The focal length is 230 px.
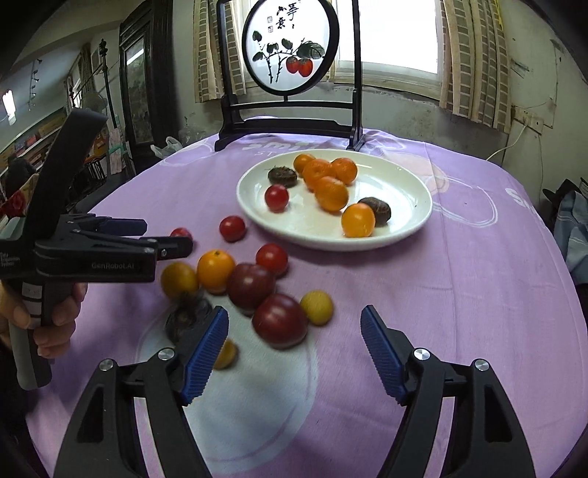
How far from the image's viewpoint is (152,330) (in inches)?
6.67

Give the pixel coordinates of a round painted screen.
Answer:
[290,48]

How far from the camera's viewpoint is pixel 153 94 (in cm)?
101.6

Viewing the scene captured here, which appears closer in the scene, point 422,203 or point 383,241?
point 383,241

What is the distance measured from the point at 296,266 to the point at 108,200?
0.460m

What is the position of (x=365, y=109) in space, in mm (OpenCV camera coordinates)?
(334, -671, 892)

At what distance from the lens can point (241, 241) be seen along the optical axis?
0.827 feet

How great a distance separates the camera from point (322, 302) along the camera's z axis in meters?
0.165

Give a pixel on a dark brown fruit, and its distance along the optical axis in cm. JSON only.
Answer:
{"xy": [187, 318], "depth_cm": 15.8}

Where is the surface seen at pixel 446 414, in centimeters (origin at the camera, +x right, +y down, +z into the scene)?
(10.8, 11.7, 10.1)

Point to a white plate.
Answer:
(412, 221)

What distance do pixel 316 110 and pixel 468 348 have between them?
116.5 cm

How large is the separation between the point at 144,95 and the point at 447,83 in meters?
1.771

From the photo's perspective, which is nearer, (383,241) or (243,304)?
(243,304)

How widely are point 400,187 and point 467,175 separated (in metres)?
0.208

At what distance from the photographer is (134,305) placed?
188 mm

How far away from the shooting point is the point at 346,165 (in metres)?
0.306

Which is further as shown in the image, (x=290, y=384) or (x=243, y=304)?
(x=243, y=304)

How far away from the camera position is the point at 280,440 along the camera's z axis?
0.354 feet

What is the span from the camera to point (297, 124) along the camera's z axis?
1.581 feet
